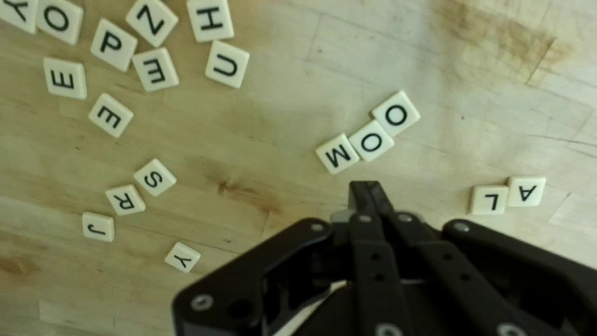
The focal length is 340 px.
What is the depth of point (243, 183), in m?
0.209
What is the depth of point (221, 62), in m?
0.172
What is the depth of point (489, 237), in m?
0.114
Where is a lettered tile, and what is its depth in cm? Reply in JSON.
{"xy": [65, 73], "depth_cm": 17.8}
